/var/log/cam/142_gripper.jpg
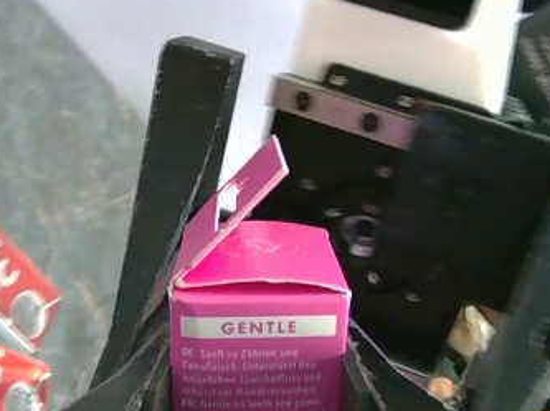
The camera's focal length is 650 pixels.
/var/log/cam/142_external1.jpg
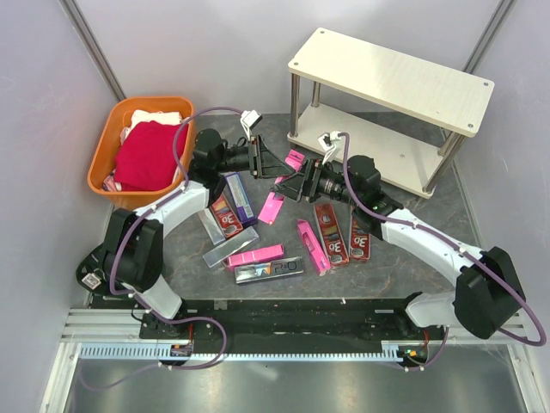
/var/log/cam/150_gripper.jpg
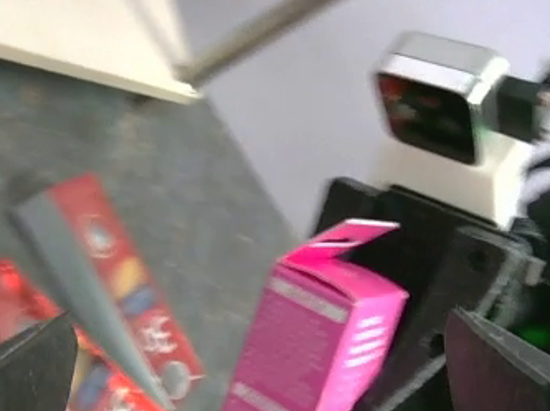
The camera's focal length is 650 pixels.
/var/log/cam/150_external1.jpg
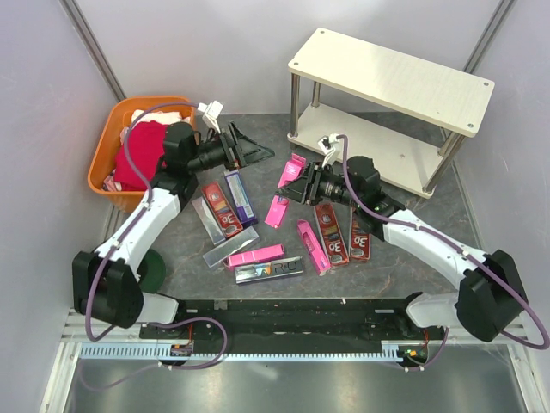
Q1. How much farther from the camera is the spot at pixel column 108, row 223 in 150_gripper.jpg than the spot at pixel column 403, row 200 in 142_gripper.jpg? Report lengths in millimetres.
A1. 335

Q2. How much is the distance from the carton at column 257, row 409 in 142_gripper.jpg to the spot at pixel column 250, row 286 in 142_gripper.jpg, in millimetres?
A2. 22

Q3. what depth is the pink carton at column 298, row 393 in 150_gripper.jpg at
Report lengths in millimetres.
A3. 195

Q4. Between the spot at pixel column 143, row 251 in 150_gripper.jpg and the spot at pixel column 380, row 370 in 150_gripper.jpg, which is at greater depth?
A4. spot at pixel column 143, row 251 in 150_gripper.jpg

